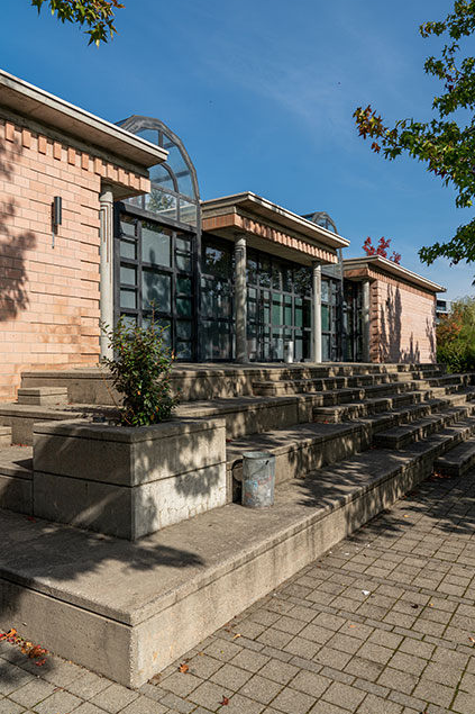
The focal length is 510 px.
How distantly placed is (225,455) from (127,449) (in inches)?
52.6

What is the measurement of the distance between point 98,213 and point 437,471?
7465 mm

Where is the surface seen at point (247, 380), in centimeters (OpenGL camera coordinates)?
(18, -42, -918)

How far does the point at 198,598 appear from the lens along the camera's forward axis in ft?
11.1

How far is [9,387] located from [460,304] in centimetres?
4795

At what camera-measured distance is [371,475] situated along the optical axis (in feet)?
21.4

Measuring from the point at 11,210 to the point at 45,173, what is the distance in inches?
37.7

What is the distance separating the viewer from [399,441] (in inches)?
328

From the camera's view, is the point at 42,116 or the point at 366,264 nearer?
the point at 42,116

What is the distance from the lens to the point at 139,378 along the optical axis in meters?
4.83

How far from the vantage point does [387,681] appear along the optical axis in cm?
302

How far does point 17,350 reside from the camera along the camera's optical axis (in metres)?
7.89

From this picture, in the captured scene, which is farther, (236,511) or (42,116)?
(42,116)

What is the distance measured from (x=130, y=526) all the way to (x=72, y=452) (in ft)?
2.84

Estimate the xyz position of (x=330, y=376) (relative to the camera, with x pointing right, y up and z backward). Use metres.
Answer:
(2.19, -0.45, -11.97)

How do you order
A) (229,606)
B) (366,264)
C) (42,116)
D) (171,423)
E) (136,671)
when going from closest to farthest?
1. (136,671)
2. (229,606)
3. (171,423)
4. (42,116)
5. (366,264)

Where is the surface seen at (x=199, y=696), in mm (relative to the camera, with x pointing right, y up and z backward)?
(-214, -1907, -2868)

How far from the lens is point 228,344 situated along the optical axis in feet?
48.9

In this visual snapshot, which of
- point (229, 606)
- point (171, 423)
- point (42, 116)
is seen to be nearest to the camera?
point (229, 606)

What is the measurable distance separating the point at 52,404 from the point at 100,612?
4.75 m

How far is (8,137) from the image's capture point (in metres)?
7.77

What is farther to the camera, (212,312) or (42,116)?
(212,312)

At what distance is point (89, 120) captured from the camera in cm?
843
